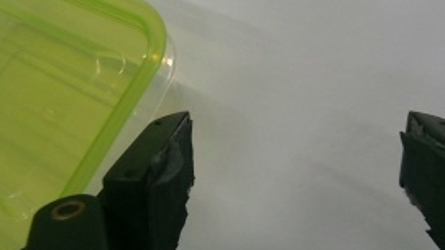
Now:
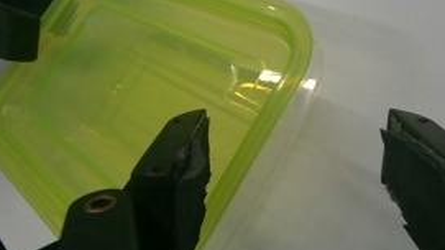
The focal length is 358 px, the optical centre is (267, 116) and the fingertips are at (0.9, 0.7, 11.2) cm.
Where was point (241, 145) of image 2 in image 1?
[103, 126]
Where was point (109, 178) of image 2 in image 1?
out of view
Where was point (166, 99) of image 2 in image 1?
[37, 88]
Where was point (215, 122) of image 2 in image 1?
[80, 107]
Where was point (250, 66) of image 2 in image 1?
[112, 56]
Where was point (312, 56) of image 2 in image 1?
[166, 47]
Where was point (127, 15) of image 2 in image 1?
out of view
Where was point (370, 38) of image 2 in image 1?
[222, 29]
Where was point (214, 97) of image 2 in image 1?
[81, 84]
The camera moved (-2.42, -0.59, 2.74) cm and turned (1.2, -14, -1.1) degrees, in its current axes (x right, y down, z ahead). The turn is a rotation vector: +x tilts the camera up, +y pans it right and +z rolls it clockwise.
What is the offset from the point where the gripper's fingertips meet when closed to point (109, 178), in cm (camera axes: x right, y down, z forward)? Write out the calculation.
Same point in image 1: out of view, so can't triangulate
Depth: about 17.6 cm
Right of the camera = (x - centre x) * depth / focal length = (109 - 267) * 17.6 / 358 = -7.8 cm
Down from the camera = (y - centre y) * depth / focal length = (178 - 116) * 17.6 / 358 = 3.0 cm
Offset = (right, down, depth) - fingertips = (-7.8, 3.0, 17.6) - (0.9, 0.7, 11.2) = (-8.7, 2.3, 6.4) cm
Would closing now pinch that exact spot? no
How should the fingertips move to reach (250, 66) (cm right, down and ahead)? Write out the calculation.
Same point in image 1: (112, 56)
Lens distortion: small
With the camera's turn undone = (112, 56) rotated by (-1.2, 14, 1.1) degrees = (209, 66)
Disparity in x = 209 - 250 = -41 px
Pixels from centre = 209 - 267 = -58 px
Depth = (focal length * move right - pixels from centre * move ahead) / disparity = (358 * (-2.42) - (-58) * 2.74) / (-41) = (-866.36 - (-158.92)) / (-41) = -707.44 / (-41) = 17.3 cm
Right of the camera = (x - centre x) * depth / focal length = (250 - 267) * 17.3 / 358 = -0.8 cm
Down from the camera = (y - centre y) * depth / focal length = (66 - 116) * 17.3 / 358 = -2.4 cm
Offset = (right, down, depth) - fingertips = (-0.8, -2.4, 17.3) - (0.9, 0.7, 11.2) = (-1.7, -3.1, 6.1) cm
Would closing now pinch that exact spot? no
